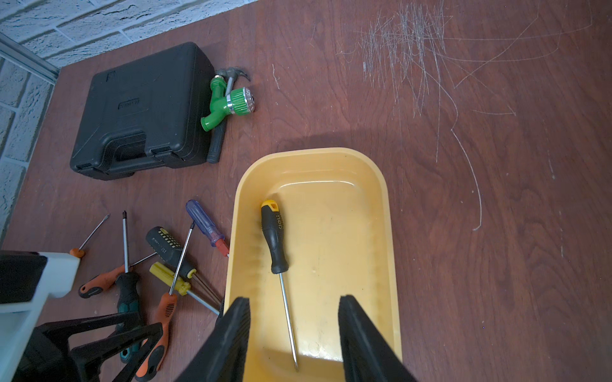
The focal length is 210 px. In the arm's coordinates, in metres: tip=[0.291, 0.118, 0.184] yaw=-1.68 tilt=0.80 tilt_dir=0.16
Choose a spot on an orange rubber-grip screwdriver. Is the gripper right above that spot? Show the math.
Orange rubber-grip screwdriver: pixel (149, 368)
Going straight down, the gripper lands at: (333, 277)
Error right in the picture: about -0.246 m
Error up in the picture: about -0.113 m
Picture right, in the arm's axes = (cos(yaw), sin(yaw)) = (cos(-1.68), sin(-1.68)) = (-0.109, -0.994)
Picture up, in the arm's axes = (-sin(yaw), cos(yaw)) = (0.994, -0.109)
Move = error right * picture right + error up * picture up = -0.246 * (-0.109, -0.994) + (-0.113) * (0.994, -0.109) = (-0.086, 0.257) m
Goal = tip + move = (0.291, 0.118) + (-0.086, 0.257) = (0.205, 0.375) m
Distance to move = sqrt((-0.086)^2 + 0.257^2) = 0.271 m
Lined up (within 0.02 m)? 0.271 >= 0.02, so no
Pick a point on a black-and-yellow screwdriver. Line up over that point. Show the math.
Black-and-yellow screwdriver: pixel (273, 227)
Going straight down, the gripper lands at: (333, 277)
Error right in the picture: about -0.071 m
Error up in the picture: about 0.056 m
Picture right, in the arm's axes = (cos(yaw), sin(yaw)) = (cos(-1.68), sin(-1.68)) = (-0.109, -0.994)
Picture up, in the arm's axes = (-sin(yaw), cos(yaw)) = (0.994, -0.109)
Move = error right * picture right + error up * picture up = -0.071 * (-0.109, -0.994) + 0.056 * (0.994, -0.109) = (0.063, 0.064) m
Goal = tip + move = (0.291, 0.118) + (0.063, 0.064) = (0.354, 0.182) m
Distance to move = sqrt(0.063^2 + 0.064^2) = 0.090 m
Lined up to begin with (within 0.02 m)? 0.090 >= 0.02, so no
